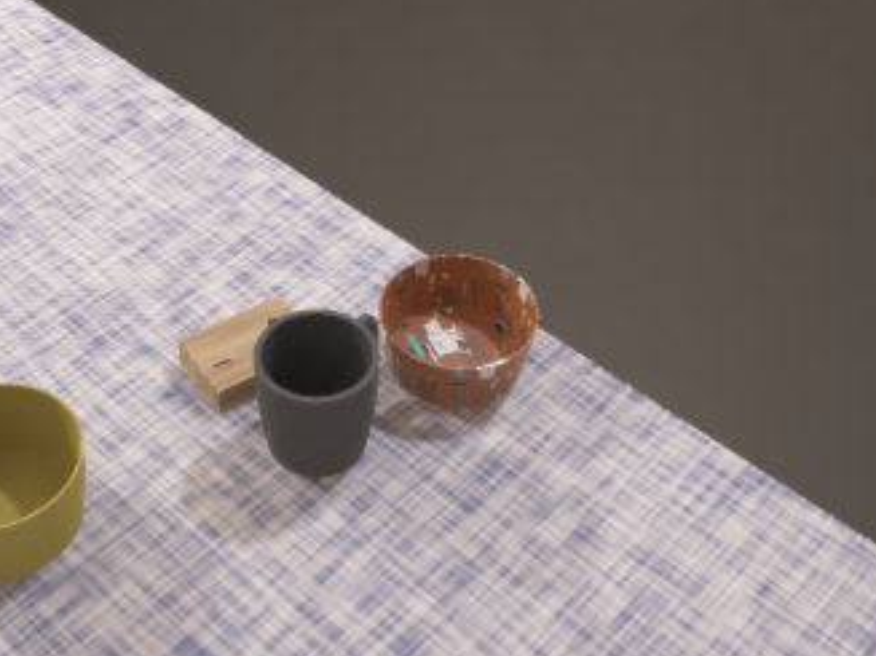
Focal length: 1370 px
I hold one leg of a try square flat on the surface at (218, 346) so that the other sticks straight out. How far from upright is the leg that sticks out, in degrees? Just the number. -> 1
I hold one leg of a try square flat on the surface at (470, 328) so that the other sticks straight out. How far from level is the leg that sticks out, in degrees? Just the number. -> 90
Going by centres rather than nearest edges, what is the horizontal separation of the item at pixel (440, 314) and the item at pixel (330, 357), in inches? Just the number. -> 4.7
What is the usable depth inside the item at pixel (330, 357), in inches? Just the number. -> 3.0
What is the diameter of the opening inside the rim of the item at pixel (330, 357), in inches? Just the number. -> 2.8
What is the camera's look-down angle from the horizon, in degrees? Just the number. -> 46
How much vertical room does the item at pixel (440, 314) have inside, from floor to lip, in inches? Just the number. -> 1.7
